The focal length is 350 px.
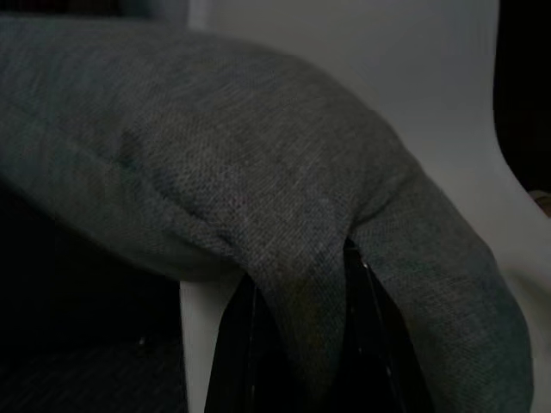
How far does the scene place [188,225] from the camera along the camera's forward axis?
8.3 centimetres

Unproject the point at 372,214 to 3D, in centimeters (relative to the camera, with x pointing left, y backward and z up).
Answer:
(-2.9, -11.0, -0.3)

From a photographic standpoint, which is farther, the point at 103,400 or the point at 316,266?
the point at 103,400

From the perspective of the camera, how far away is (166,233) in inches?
3.57

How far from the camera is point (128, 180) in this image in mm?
95

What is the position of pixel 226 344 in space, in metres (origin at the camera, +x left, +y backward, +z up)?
(0.010, -0.067, -0.027)

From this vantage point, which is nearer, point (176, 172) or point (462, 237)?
point (176, 172)

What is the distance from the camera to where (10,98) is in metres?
0.12

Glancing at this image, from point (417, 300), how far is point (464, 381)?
0.97 inches

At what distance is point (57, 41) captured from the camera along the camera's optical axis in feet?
0.40

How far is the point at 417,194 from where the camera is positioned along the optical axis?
0.13 m

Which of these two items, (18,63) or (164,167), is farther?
(18,63)

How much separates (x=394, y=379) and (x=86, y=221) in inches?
4.37

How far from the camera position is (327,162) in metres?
0.09

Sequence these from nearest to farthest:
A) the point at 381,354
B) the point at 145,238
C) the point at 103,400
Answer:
the point at 381,354 < the point at 145,238 < the point at 103,400

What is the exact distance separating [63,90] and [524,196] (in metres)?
0.52

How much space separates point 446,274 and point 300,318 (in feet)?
0.21

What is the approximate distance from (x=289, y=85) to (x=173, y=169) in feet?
0.17

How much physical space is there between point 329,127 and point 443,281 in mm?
59

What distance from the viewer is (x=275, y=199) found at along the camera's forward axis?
76 millimetres

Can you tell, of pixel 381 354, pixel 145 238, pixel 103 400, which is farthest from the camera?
pixel 103 400

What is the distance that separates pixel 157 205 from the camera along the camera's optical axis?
88 mm

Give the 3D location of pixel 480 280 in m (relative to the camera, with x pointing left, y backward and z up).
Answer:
(-0.065, -0.113, -0.025)
